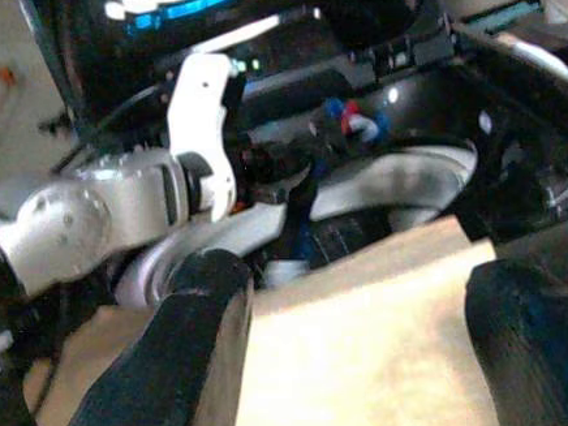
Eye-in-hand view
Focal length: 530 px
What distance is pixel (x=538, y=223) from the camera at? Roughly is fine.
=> 31 centimetres, roughly.
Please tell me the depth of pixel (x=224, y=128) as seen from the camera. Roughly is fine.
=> I'd estimate 37 centimetres.
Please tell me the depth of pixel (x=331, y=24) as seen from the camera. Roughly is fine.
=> Roughly 62 centimetres from the viewpoint.
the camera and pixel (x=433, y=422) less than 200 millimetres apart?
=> no
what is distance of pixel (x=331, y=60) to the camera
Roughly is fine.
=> Around 62 centimetres.
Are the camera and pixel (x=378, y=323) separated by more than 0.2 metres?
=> yes
